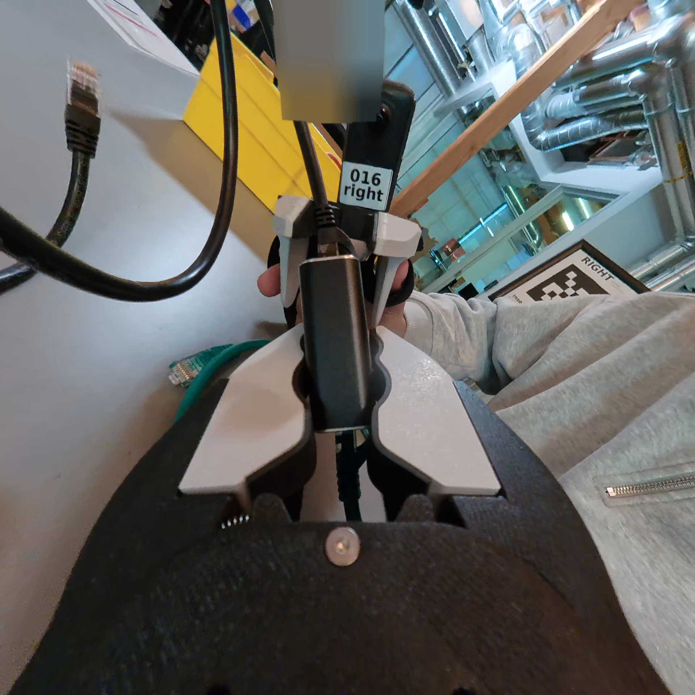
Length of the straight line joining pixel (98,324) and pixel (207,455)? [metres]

~0.106 m

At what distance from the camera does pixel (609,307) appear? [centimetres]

~34.7 cm

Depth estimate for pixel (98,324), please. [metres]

~0.132 m

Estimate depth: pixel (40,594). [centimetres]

~7.8 cm

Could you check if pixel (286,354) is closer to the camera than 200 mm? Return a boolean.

true

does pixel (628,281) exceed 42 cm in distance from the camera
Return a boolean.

true

